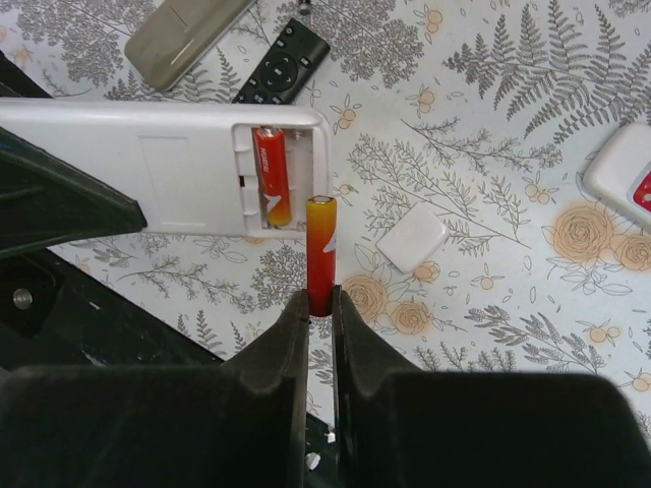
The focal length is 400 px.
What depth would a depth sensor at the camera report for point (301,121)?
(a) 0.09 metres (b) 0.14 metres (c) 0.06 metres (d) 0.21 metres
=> b
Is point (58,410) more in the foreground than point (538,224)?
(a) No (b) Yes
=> b
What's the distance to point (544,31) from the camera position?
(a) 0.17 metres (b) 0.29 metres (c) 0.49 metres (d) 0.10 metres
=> b
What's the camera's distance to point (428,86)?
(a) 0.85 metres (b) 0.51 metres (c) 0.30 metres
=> c
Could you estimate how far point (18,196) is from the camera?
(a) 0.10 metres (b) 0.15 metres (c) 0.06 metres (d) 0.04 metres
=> b
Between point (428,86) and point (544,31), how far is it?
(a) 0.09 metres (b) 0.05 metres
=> a
